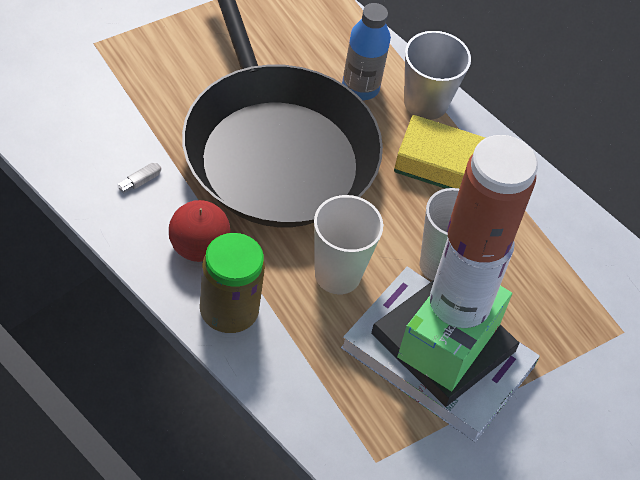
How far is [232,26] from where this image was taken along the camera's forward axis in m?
1.788

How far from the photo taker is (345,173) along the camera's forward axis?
1738 millimetres

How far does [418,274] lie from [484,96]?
4.862 ft

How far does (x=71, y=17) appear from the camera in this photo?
1.841 metres

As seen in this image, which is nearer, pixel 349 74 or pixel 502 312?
pixel 502 312

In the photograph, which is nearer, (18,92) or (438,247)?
(438,247)

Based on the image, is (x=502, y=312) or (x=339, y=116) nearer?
(x=502, y=312)

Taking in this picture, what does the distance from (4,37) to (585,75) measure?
5.397 ft

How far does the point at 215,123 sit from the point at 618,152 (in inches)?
57.68

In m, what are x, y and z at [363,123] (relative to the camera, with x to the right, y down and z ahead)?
(0.053, -0.143, 1.750)

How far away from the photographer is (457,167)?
1719 millimetres

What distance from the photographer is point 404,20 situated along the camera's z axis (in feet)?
10.380

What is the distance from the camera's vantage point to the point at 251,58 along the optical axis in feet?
5.811

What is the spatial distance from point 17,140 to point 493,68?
1.596m

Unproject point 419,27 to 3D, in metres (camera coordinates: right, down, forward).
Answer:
(0.220, -0.469, 3.156)

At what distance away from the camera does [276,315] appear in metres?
1.616

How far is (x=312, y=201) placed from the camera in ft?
5.605
